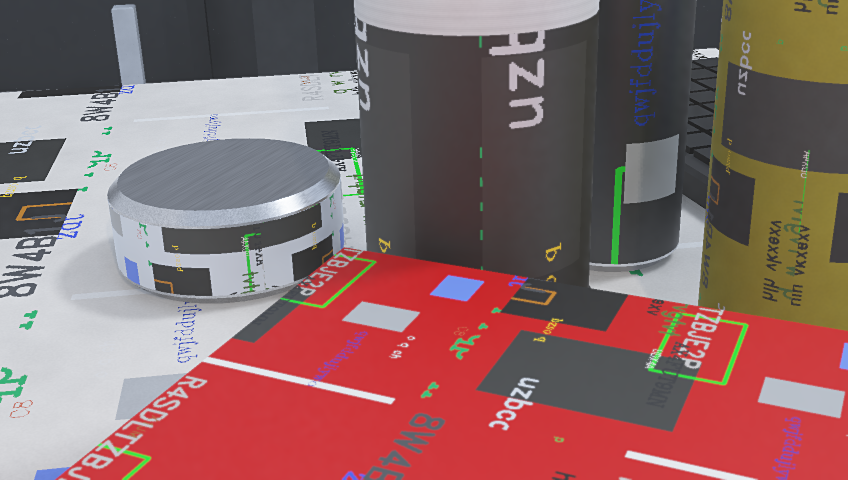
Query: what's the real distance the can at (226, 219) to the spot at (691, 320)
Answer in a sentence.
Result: Taking depth into account, the can at (226, 219) and the spot at (691, 320) are 186 millimetres apart.
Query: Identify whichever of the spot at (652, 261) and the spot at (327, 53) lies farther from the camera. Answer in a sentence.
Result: Measured from the camera, the farther of the spot at (652, 261) and the spot at (327, 53) is the spot at (327, 53).
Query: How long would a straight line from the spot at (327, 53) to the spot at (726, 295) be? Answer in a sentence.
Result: The actual distance between the spot at (327, 53) and the spot at (726, 295) is close to 3138 millimetres.
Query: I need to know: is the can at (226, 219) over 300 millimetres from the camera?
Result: yes
